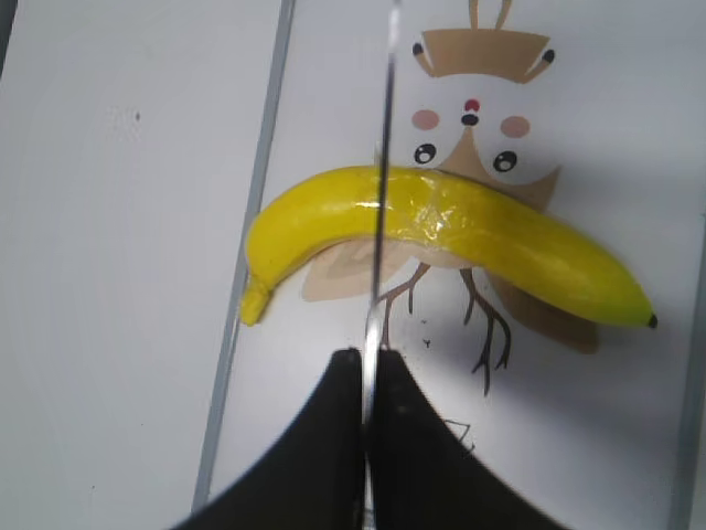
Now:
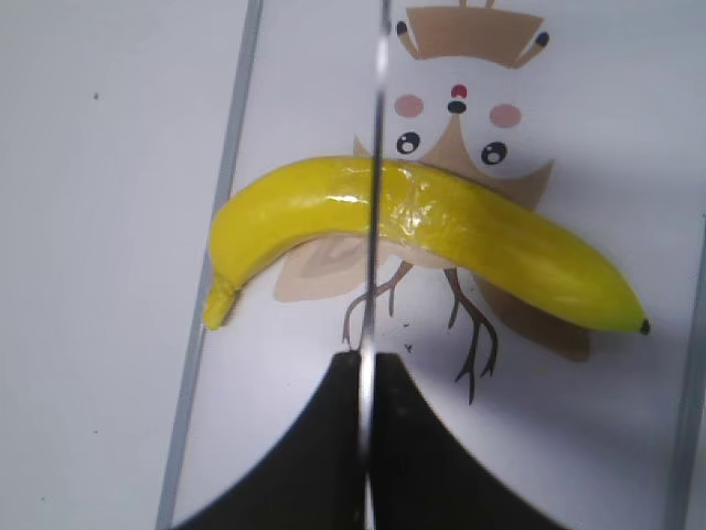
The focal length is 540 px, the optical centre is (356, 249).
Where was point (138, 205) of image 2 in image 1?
[176, 214]
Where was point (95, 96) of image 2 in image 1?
[135, 114]
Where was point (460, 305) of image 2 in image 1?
[475, 302]
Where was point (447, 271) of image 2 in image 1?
[462, 271]
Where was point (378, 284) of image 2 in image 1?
[399, 284]
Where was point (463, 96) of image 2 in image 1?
[476, 110]
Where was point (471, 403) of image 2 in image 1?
[487, 393]
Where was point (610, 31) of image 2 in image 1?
[612, 48]
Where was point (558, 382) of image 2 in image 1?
[569, 373]
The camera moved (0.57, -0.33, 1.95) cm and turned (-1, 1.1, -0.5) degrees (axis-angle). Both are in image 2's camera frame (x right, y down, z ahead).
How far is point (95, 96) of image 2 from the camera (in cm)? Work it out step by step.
In image 1: (135, 114)
Lens distortion: small
With the camera's turn undone = (135, 114) rotated by (1, -1.1, 0.5) degrees = (123, 101)
Parallax in x = 123 - 95 = 28 px
Pixels from centre = 123 - 356 = -233 px
Depth = (focal length * move right - pixels from centre * move ahead) / parallax = (540 * 0.57 - (-233) * 1.95) / 28 = (307.8 - (-454.35)) / 28 = 762.15 / 28 = 27.2 cm
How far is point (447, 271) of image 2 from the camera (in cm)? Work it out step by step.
In image 1: (462, 271)
Lens distortion: small
With the camera's turn undone = (462, 271) rotated by (1, -1.1, 0.5) degrees = (451, 262)
Parallax in y = 262 - 271 = -9 px, too small to triangulate
Depth by eye ~ 23.5 cm
